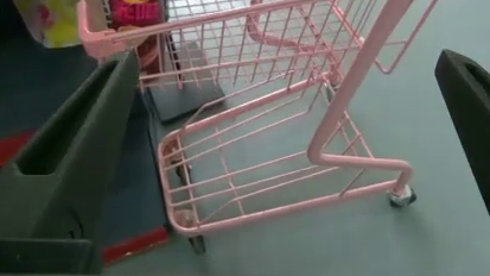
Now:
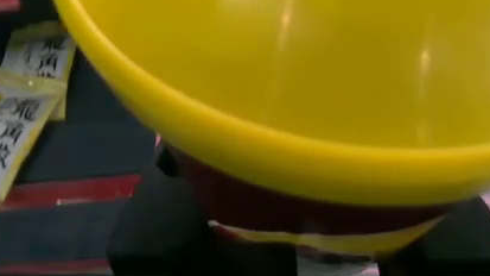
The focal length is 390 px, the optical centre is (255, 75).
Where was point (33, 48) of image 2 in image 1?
out of view
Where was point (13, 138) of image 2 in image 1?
out of view
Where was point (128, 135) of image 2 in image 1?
[50, 94]
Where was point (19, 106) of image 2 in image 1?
out of view
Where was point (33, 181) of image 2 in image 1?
out of view
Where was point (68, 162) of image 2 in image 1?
out of view
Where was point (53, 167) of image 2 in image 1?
out of view
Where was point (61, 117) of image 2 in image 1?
out of view
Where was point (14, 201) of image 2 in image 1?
out of view
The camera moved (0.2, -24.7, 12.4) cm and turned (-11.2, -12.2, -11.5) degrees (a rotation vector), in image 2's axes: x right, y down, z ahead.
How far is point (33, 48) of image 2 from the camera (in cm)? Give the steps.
Same point in image 1: out of view, so can't triangulate
Estimated depth ≈ 66.1 cm
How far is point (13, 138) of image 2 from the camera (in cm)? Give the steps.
Same point in image 1: out of view, so can't triangulate
Estimated depth ≈ 57.0 cm
